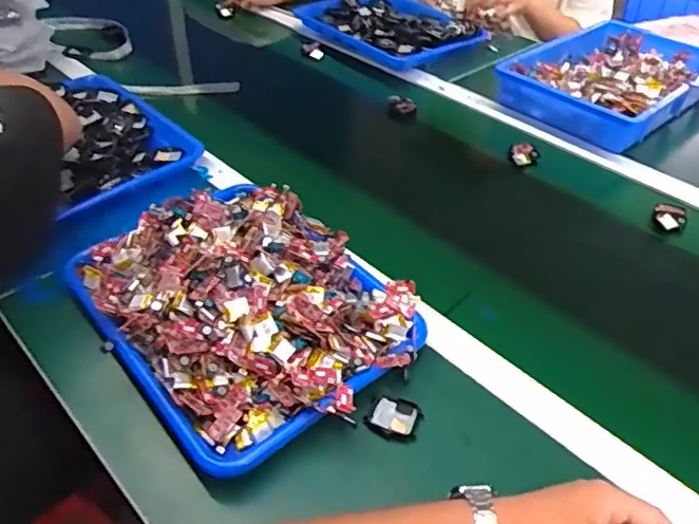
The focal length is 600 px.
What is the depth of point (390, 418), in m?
0.541
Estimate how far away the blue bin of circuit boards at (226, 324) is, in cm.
60.7
